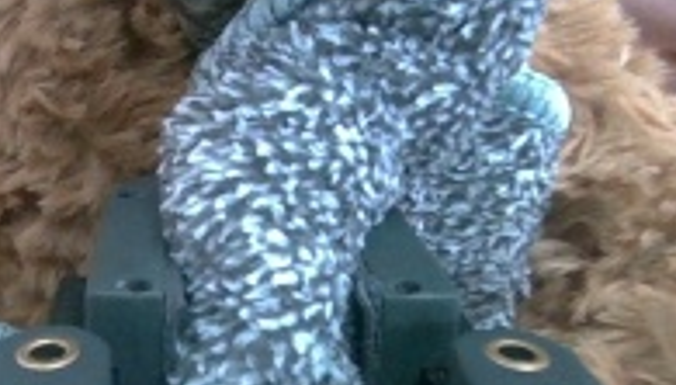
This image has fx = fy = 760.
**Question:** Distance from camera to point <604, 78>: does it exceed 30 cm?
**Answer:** no

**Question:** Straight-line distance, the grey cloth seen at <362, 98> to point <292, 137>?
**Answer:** 1.1 cm

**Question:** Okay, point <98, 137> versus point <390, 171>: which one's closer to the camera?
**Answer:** point <390, 171>

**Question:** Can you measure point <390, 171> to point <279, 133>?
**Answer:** 1.6 cm

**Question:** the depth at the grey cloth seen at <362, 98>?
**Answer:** 9.6 cm

